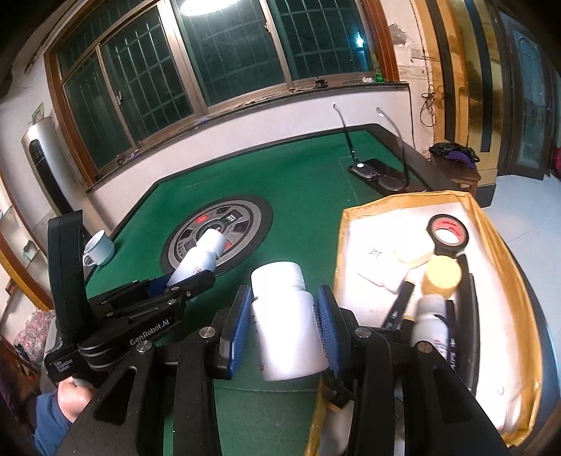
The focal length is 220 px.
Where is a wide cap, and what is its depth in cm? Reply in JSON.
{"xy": [278, 279], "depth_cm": 11.6}
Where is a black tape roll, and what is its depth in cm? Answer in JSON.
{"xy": [448, 233], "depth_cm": 20.5}
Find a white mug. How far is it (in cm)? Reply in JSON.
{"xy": [100, 247], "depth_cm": 39.5}
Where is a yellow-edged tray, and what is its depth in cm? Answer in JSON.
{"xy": [342, 253], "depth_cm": 22.5}
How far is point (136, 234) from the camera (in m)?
0.482
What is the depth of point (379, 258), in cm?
20.0
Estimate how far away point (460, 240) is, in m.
0.190
